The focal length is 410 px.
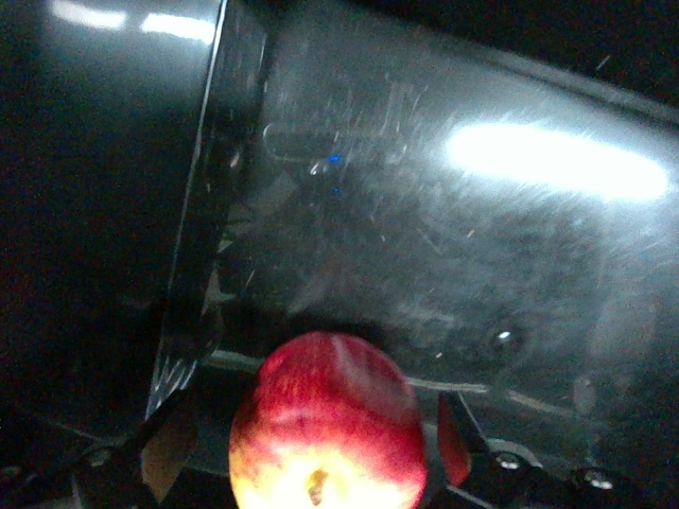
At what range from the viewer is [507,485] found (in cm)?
9.6

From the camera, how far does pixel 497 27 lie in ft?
0.48

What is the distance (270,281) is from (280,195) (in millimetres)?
37

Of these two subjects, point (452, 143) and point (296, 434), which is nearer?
point (296, 434)

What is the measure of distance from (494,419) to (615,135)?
0.13 meters

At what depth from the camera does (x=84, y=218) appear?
171mm

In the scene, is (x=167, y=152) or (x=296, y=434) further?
(x=167, y=152)

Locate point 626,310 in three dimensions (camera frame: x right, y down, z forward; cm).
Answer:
(12.3, 2.2, 17.7)

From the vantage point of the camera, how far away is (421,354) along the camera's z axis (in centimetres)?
18.6

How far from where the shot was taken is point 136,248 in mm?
174

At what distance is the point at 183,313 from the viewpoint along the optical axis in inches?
7.17

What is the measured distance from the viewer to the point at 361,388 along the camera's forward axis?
13.2 centimetres

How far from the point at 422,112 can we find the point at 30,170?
0.523 ft

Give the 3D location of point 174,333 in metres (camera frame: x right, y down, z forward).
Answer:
(-0.076, 0.034, 0.185)

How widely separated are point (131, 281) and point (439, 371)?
0.14 meters

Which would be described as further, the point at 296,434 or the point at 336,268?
the point at 336,268

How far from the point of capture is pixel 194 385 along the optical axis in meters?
0.19
